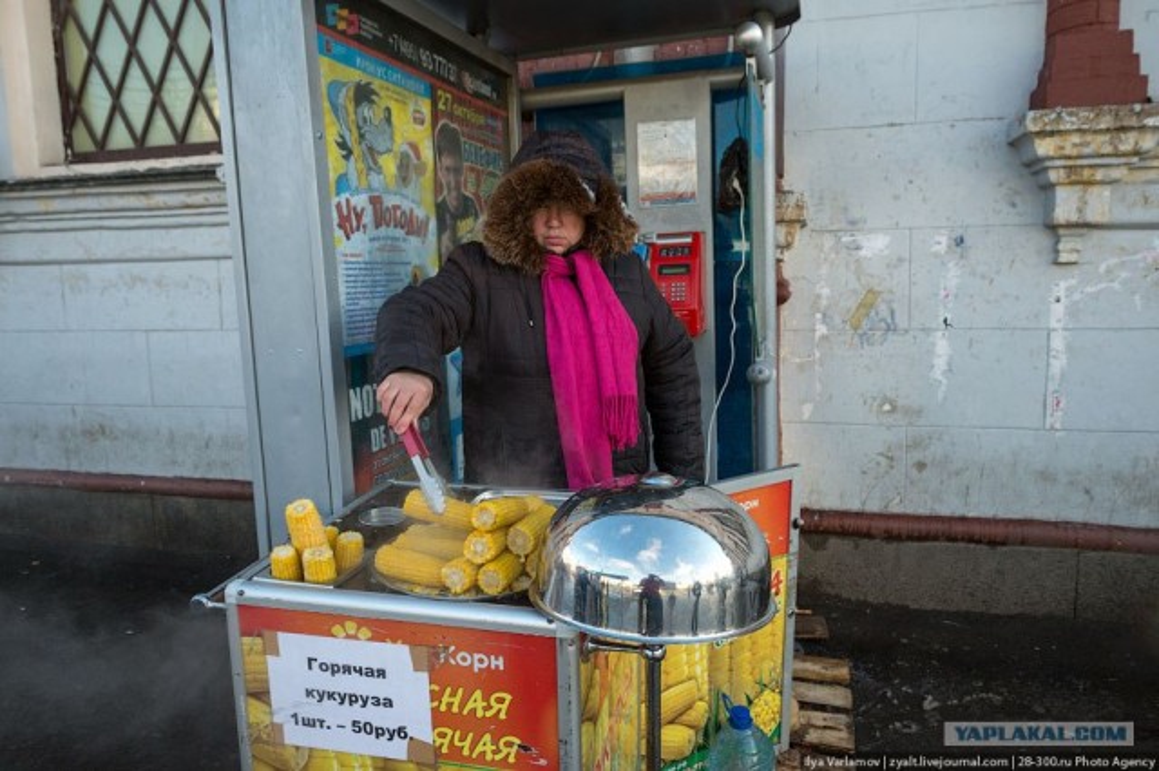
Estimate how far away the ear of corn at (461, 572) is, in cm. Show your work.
Endpoints: (459, 556), (459, 595)
Physical size: about 6.8 cm
Apparent size = 595 - 556 = 39 px
Focal length: about 840 px
Distance = focal length * physical size / apparent size = 840 * 6.8 / 39 = 146.5 cm
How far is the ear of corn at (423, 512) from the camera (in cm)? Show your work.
Endpoints: (403, 501), (472, 518)
Physical size: about 14.3 cm
Apparent size = sqrt((472 - 403)^2 + (518 - 501)^2) = 71 px
Distance = focal length * physical size / apparent size = 840 * 14.3 / 71 = 169.2 cm
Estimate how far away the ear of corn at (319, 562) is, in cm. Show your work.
Endpoints: (319, 545), (319, 584)
Physical size: about 7.2 cm
Apparent size = 584 - 545 = 39 px
Distance = focal length * physical size / apparent size = 840 * 7.2 / 39 = 155.1 cm
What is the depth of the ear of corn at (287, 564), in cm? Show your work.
Endpoints: (287, 543), (286, 580)
Physical size: about 6.9 cm
Apparent size = sqrt((287 - 286)^2 + (580 - 543)^2) = 37 px
Distance = focal length * physical size / apparent size = 840 * 6.9 / 37 = 156.6 cm
